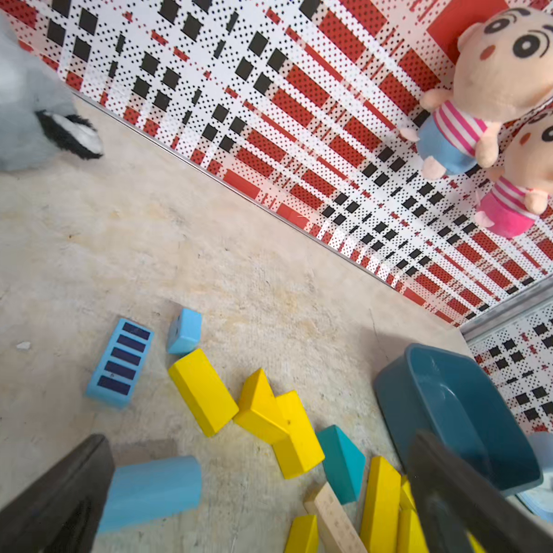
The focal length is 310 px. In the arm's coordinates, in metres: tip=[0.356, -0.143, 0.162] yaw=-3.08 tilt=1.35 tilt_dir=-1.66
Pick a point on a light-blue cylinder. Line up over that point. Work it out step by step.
Light-blue cylinder: pixel (150, 491)
Spot straight below the gripper: (121, 530)
Gap right in the picture ≈ 0.010 m
Gap up in the picture ≈ 0.017 m
Picture right, in the arm's axes = (cos(yaw), sin(yaw)) = (cos(-3.08), sin(-3.08)) = (-0.998, -0.062)
Picture up, in the arm's axes = (-sin(yaw), cos(yaw)) = (0.062, -0.998)
Move = gap right × picture right + gap up × picture up = 0.010 × (-0.998, -0.062) + 0.017 × (0.062, -0.998) = (-0.009, -0.018) m
Target = tip + move = (0.356, -0.143) + (-0.009, -0.018) = (0.347, -0.161) m
Length of the move = √((-0.009)² + (-0.018)²) = 0.02012 m
Already lined up (within 0.02 m)? 0.02012 ≥ 0.02, so no
